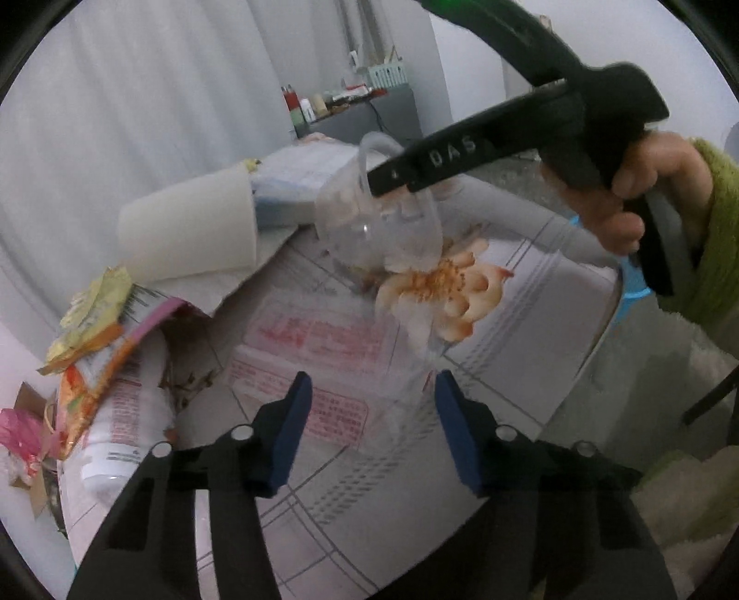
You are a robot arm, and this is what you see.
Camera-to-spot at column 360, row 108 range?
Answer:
Maybe 89.7 centimetres.
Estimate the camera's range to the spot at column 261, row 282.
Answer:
21.6 centimetres from the camera.
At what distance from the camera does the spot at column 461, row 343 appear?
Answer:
Looks like 13.7 centimetres.
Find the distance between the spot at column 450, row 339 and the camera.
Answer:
I'd estimate 14.0 centimetres.
